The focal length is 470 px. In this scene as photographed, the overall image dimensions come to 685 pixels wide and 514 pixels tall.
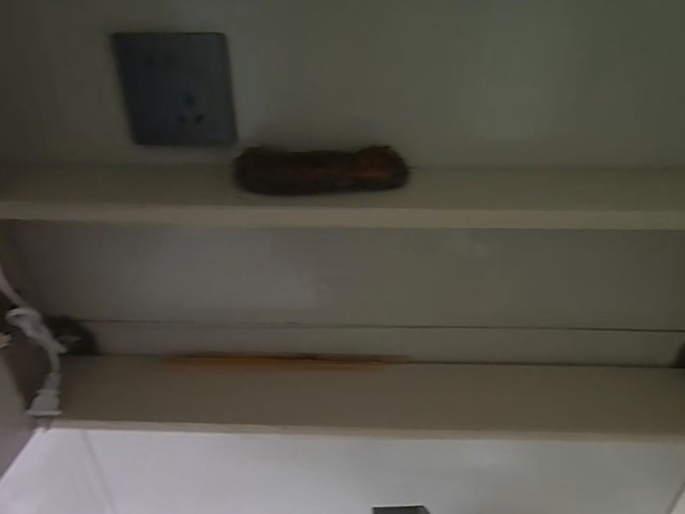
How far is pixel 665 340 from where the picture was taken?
521mm

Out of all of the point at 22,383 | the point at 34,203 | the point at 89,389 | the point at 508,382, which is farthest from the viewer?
the point at 508,382

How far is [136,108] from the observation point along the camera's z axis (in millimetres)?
384

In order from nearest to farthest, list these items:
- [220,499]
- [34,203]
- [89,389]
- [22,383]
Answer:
[34,203]
[22,383]
[89,389]
[220,499]

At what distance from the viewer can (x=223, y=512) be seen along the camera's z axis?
2.382 feet

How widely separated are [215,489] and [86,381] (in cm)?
29.1

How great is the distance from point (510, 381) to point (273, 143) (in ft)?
1.485

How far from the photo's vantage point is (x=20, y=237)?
44.9 centimetres

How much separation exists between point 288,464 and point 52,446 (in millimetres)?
897

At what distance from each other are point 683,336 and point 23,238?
68.5 cm

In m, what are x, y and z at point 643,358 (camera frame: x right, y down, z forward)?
(0.348, 0.118, 0.544)

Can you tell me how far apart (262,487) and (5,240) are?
513 millimetres

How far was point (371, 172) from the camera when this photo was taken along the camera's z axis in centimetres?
35.4

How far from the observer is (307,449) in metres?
0.733

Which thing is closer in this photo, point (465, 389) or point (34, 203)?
point (34, 203)

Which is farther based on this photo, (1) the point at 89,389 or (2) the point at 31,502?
(2) the point at 31,502

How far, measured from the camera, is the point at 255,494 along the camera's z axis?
0.731 metres

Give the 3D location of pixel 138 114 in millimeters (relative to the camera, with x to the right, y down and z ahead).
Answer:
(-168, -118, 386)

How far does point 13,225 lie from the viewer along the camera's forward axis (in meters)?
0.442

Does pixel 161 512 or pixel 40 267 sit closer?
pixel 40 267

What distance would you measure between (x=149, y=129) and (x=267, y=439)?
1.697 ft

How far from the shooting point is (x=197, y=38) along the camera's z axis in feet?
1.170

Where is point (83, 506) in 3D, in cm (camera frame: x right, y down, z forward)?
(-73.7, 70.8, 132.4)
